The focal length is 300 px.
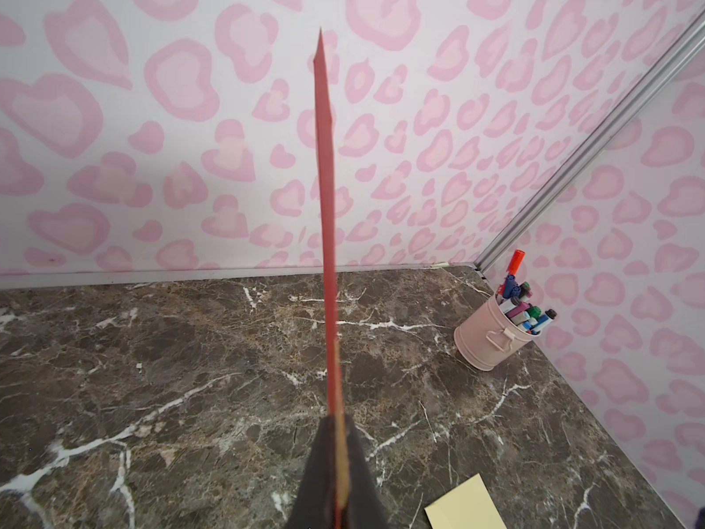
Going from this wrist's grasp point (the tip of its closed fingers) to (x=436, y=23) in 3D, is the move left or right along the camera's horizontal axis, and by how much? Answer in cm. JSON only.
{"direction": "right", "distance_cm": 10.6}

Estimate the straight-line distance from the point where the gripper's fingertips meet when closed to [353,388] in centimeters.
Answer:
34.6

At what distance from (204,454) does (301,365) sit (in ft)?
0.484

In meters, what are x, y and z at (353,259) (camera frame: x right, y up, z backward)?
(-0.001, 0.009, -0.615)

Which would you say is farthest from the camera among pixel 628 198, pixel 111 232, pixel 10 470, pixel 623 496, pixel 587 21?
pixel 628 198

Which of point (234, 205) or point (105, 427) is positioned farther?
point (234, 205)

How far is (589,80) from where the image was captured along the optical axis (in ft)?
1.793

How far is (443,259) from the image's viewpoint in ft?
2.598

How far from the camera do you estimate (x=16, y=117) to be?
245 mm

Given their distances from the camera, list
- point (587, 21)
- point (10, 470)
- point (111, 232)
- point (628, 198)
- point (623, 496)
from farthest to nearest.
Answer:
point (628, 198) > point (623, 496) > point (587, 21) > point (111, 232) > point (10, 470)

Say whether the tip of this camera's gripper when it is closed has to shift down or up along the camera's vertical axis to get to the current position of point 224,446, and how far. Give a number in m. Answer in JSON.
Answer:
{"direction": "down", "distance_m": 0.131}

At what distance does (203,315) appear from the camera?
1.286 feet

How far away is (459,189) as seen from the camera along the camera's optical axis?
61.0 cm

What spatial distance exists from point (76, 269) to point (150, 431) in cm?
22.6

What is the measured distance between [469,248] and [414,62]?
524 millimetres

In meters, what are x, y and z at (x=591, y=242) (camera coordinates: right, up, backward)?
(0.536, 0.048, -0.696)

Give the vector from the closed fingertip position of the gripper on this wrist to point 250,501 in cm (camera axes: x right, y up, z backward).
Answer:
(-9.7, -17.0, -19.3)

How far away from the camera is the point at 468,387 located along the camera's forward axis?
20.53 inches

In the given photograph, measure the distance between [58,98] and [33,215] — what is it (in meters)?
0.131

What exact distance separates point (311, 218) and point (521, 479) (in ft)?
1.586

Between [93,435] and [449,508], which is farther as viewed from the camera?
[449,508]

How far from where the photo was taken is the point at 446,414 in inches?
18.19

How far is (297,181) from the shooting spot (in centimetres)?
42.7

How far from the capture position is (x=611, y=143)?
2.164 feet

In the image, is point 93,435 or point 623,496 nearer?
point 93,435

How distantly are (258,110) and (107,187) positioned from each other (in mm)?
187

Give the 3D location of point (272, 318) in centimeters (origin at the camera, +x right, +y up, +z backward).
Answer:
(-12.2, -7.6, -43.8)
